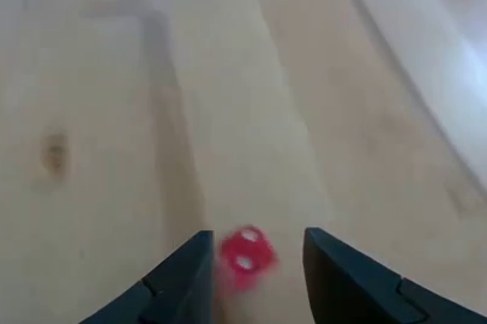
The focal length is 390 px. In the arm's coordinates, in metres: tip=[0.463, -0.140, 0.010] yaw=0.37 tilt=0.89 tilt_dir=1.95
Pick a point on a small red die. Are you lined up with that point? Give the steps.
Small red die: pixel (246, 257)
Where the gripper would land if lowered straight down: (263, 266)
Gap right in the picture ≈ -0.006 m
Gap up in the picture ≈ 0.002 m
Picture right, in the arm's axes = (cos(yaw), sin(yaw)) = (cos(0.37), sin(0.37)) = (0.932, 0.362)
Picture up, in the arm's axes = (-sin(yaw), cos(yaw)) = (-0.362, 0.932)
Move = gap right · picture right + gap up · picture up = -0.006 · (0.932, 0.362) + 0.002 · (-0.362, 0.932) = (-0.006, 0.000) m
New position = tip + move = (0.463, -0.140) + (-0.006, 0.000) = (0.457, -0.140) m
Length of the move = √((-0.006)² + 0.000²) = 0.006 m
Lined up (within 0.02 m)? 0.006 < 0.02, so yes
